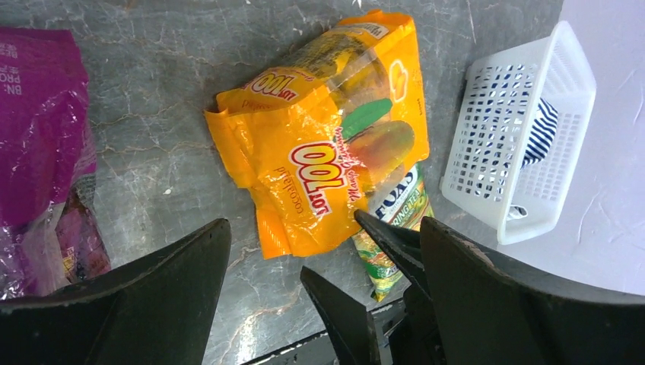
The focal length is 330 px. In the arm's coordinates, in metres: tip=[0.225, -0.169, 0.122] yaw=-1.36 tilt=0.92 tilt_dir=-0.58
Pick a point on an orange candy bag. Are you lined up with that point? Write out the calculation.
Orange candy bag: at (319, 131)
Where the gripper would land if it went straight down: (211, 176)
Gap right in the image: about 0.037 m
Gap up in the image: about 0.035 m
Image right, in the arm's axes = (cos(yaw), sin(yaw)) = (cos(-1.36), sin(-1.36)) = (0.209, -0.978)
Image up, in the arm's axes = (-sin(yaw), cos(yaw)) = (0.978, 0.209)
Move = gap right * image right + gap up * image up = 0.037 * (0.209, -0.978) + 0.035 * (0.978, 0.209) = (0.042, -0.029) m
Goal = tip + move = (0.225, -0.169) + (0.042, -0.029) = (0.267, -0.198) m
Distance to move = sqrt(0.042^2 + (-0.029)^2) = 0.051 m
Lined up (within 0.02 m)? 0.051 >= 0.02, so no
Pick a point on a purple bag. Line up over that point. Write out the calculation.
Purple bag: at (52, 249)
Where the gripper would land if it went straight down: (211, 176)
Gap right in the image: about -0.092 m
Gap up in the image: about -0.001 m
Image right, in the arm's axes = (cos(yaw), sin(yaw)) = (cos(-1.36), sin(-1.36)) = (0.209, -0.978)
Image up, in the arm's axes = (-sin(yaw), cos(yaw)) = (0.978, 0.209)
Move = gap right * image right + gap up * image up = -0.092 * (0.209, -0.978) + (-0.001) * (0.978, 0.209) = (-0.020, 0.090) m
Goal = tip + move = (0.225, -0.169) + (-0.020, 0.090) = (0.205, -0.079) m
Distance to move = sqrt((-0.020)^2 + 0.090^2) = 0.092 m
Lined up to begin with (within 0.02 m)? 0.092 >= 0.02, so no
